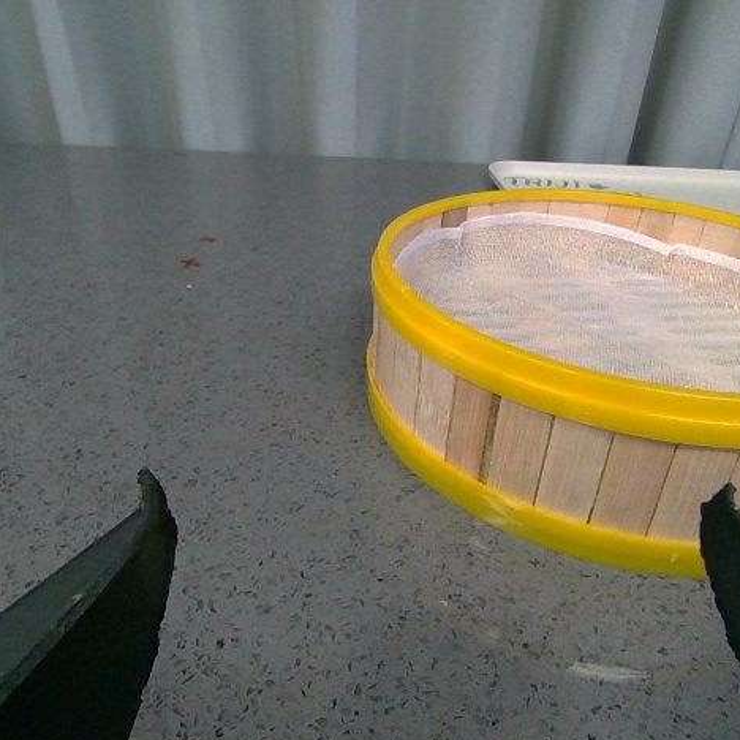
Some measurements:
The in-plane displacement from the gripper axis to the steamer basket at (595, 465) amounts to 5.8 centimetres to the right and 4.7 centimetres down.
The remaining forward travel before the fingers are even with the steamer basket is 7.7 centimetres.
